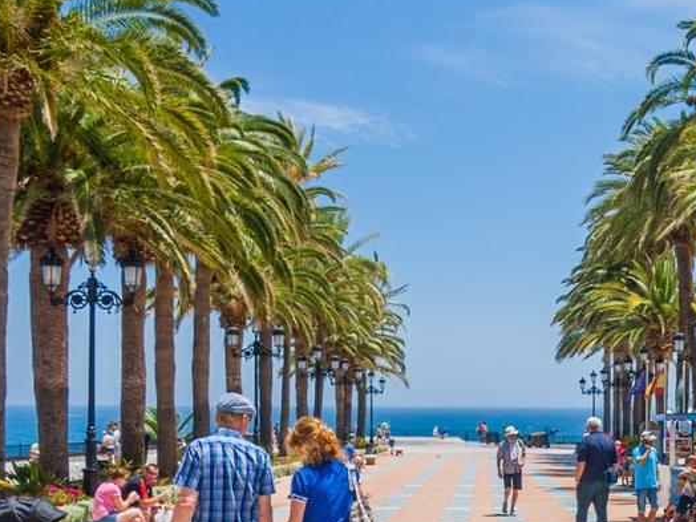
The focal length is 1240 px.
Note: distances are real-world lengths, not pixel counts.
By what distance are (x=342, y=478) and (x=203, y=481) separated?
75cm

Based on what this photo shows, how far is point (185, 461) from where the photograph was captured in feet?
22.4

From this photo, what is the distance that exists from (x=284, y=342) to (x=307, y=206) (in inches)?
156

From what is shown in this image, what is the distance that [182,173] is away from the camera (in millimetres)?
19435

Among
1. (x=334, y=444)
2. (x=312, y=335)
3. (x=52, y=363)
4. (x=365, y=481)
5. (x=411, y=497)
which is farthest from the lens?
(x=312, y=335)

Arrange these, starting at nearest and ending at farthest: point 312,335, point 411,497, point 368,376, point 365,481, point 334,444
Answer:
point 334,444
point 411,497
point 365,481
point 312,335
point 368,376

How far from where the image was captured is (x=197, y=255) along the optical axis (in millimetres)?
25850

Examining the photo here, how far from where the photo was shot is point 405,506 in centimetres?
2495

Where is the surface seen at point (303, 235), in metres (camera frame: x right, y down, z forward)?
(-1.25, -0.70, 36.53)

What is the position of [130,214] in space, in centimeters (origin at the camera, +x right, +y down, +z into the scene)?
(-406, -84, 2426)

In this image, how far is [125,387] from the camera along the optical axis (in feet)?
92.5

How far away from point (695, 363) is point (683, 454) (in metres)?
6.14

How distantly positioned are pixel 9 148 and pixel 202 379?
50.4ft

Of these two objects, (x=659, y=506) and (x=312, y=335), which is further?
(x=312, y=335)

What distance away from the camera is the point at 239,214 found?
90.0 ft

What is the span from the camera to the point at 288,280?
33.1 m

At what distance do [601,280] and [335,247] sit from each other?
54.5 ft

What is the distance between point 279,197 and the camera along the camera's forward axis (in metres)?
30.1

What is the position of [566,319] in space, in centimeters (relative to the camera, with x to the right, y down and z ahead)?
(1147, 304, 6435)

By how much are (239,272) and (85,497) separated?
796 centimetres

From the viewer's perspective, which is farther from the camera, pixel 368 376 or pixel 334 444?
pixel 368 376

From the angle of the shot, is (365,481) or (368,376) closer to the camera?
(365,481)

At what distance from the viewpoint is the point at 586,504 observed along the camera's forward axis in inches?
633
